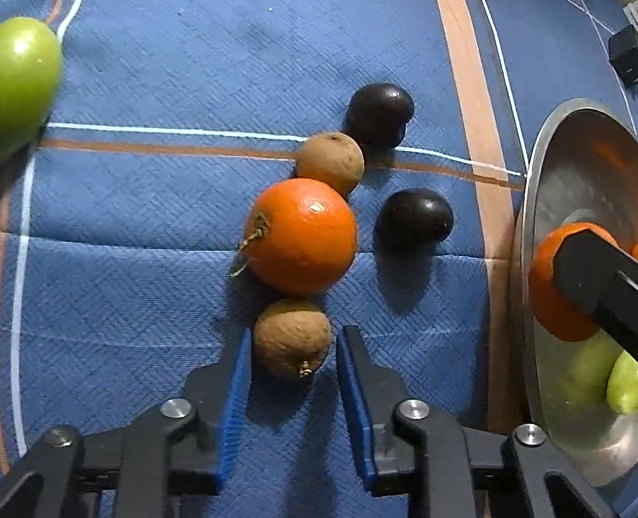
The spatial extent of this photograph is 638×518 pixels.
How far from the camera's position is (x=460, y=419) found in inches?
5.98

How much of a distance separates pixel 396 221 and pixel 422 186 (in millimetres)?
32

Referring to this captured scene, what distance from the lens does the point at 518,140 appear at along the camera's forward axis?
7.46 inches

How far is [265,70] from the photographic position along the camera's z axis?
14.4 centimetres

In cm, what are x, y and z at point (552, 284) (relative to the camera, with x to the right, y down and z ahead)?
(6.6, 0.8, 9.6)

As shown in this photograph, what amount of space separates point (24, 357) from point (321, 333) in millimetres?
101

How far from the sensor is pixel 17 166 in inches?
4.21

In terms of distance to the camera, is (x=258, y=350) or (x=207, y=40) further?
(x=207, y=40)

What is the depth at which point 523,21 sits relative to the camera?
219 millimetres

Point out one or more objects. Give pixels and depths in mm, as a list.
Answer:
- blue cloth [171, 54]: 132 mm
- brown kiwi [292, 336]: 113 mm

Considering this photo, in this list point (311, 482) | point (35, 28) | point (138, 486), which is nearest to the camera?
point (138, 486)

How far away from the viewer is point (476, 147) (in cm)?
17.6

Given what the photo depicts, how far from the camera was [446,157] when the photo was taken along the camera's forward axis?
6.58 inches

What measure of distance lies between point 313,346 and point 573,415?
17.8 centimetres

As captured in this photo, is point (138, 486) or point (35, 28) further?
point (35, 28)

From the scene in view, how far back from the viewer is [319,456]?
0.13 m

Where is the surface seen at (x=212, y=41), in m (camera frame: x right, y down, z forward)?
(-0.043, -0.090, 0.138)

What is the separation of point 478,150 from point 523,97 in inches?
2.67
